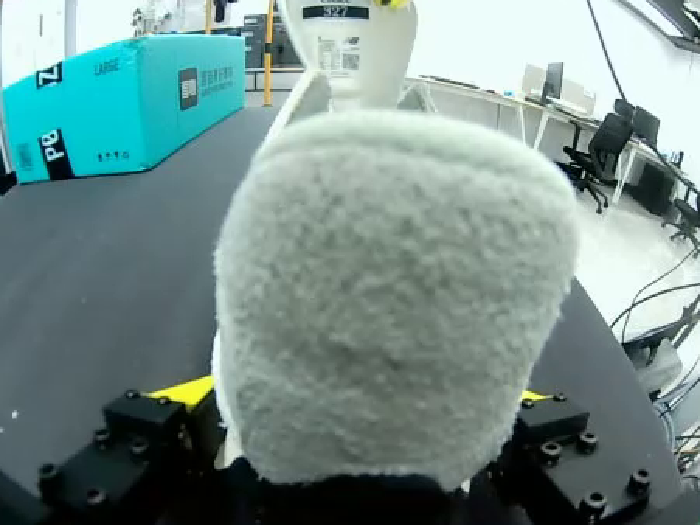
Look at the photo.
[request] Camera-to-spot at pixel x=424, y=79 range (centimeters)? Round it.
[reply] 226 cm.
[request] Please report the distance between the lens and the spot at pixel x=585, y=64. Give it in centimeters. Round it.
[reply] Maybe 240 cm.
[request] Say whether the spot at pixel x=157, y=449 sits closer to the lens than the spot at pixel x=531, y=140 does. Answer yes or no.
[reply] yes
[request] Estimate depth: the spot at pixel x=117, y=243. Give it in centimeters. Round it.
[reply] Close to 20 cm.
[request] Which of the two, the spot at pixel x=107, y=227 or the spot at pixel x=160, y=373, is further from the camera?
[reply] The spot at pixel x=107, y=227 is further.
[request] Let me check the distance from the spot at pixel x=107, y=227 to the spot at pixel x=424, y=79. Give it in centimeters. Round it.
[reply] About 261 cm apart.
